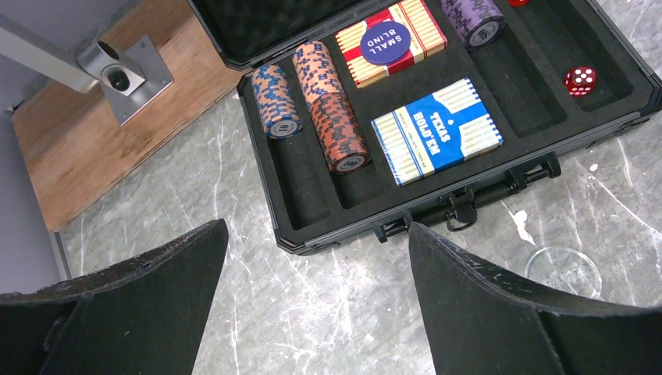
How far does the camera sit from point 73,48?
21.5 in
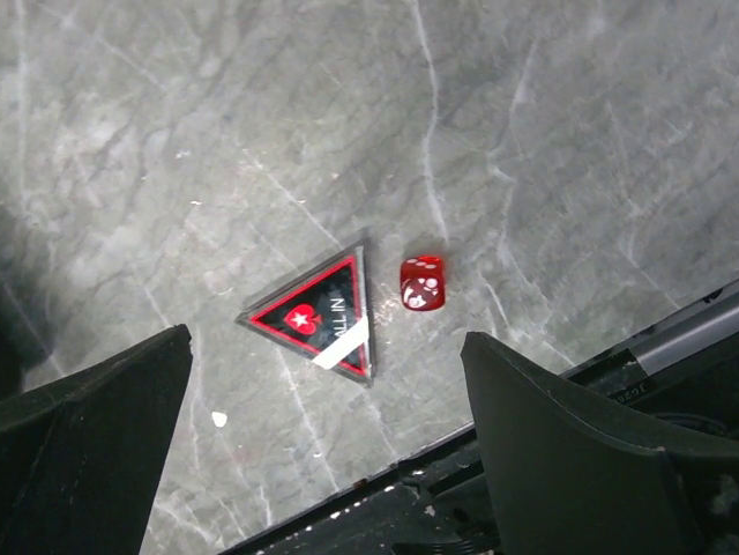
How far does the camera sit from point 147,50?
7.5 in
